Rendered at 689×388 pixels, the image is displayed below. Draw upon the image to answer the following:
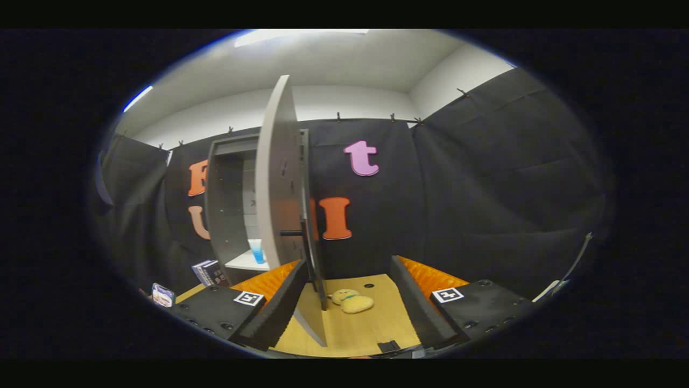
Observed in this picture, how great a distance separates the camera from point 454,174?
0.914m

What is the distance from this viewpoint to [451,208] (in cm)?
92.8

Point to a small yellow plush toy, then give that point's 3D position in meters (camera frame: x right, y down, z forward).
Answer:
[352,302], at (0.014, 0.450, 0.582)

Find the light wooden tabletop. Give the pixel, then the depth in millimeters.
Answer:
[371, 323], 491 millimeters

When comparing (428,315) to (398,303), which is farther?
(398,303)

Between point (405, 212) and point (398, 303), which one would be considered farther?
point (405, 212)

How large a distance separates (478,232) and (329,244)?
0.877 m

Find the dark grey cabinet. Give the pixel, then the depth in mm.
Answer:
(226,205), 628 mm

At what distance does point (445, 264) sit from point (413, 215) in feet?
1.420

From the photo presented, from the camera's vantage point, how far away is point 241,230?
73.3 cm

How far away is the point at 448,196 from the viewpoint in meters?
0.954

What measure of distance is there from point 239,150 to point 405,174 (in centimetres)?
96.9

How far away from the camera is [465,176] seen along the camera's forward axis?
848 millimetres

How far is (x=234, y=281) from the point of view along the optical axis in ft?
1.856

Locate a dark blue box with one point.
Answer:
(209, 272)

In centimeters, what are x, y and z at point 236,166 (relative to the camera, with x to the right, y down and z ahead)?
(-54.9, -19.5, 72.1)

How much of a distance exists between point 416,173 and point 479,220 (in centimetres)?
55.6

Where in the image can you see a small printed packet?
(163, 295)

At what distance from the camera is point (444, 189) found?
0.981 m

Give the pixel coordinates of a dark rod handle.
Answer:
(291, 233)

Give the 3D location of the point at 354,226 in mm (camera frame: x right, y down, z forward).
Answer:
(32, 176, 1073)

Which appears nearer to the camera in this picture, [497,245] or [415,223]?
[497,245]

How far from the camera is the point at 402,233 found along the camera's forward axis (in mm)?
1082
